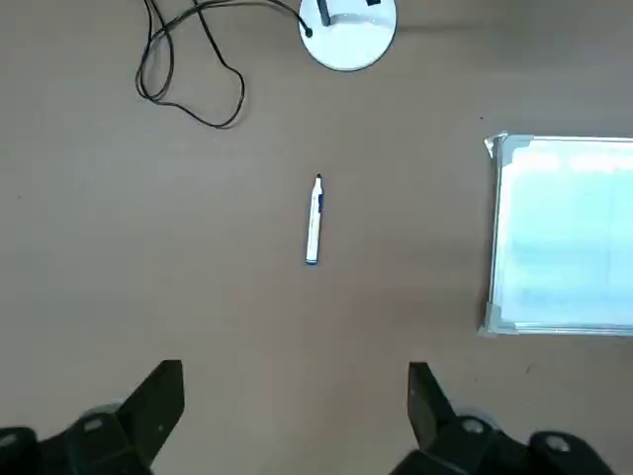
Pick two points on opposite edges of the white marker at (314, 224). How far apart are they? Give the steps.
Actual size ≈ 13.8 cm
Endpoints: (311, 265), (319, 173)
Size in pixels = √((319 - 311)² + (265 - 173)²) = 92 px
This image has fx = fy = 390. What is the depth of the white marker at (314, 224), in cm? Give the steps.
Distance = focal length × actual size / size in pixels = 390 × 13.8 / 92 = 58.5 cm
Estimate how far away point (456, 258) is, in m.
0.584
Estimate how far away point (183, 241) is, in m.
0.595
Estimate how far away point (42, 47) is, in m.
0.571
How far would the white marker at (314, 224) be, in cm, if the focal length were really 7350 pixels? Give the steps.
Distance = focal length × actual size / size in pixels = 7350 × 13.8 / 92 = 1102.5 cm
